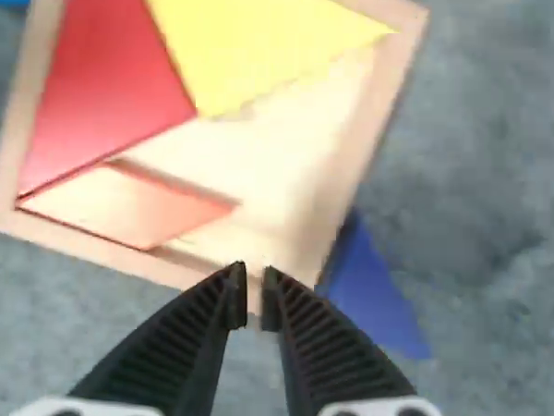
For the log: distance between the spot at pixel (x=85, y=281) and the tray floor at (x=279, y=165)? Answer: The vector from the spot at pixel (x=85, y=281) to the tray floor at (x=279, y=165) has a length of 8.9 centimeters.
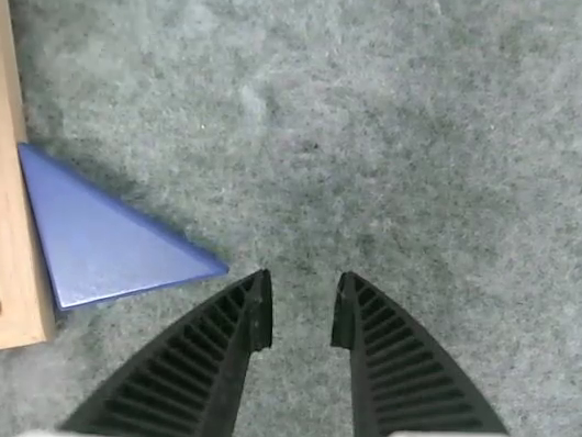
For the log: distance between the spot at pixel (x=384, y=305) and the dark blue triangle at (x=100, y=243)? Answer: The vector from the spot at pixel (x=384, y=305) to the dark blue triangle at (x=100, y=243) has a length of 8.0 centimeters.
